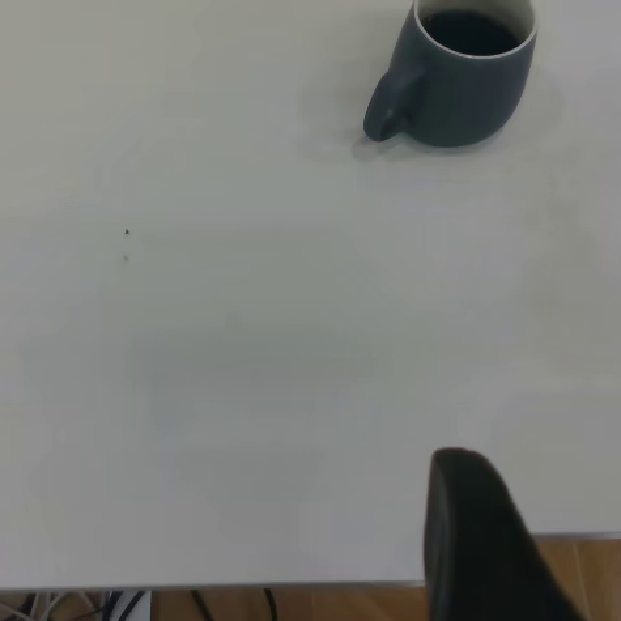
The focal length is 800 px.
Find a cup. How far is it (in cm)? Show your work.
Position in the image: (458, 72)
Endpoints: (385, 73), (528, 73)
Apparent span = 528 - 385 = 143 px
Physical span ~ 9.3 cm
Depth = focal length * physical span / apparent span = 800 * 9.3 / 143 = 52.0 cm
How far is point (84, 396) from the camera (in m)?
0.51
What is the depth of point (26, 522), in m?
0.47
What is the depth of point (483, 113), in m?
0.54
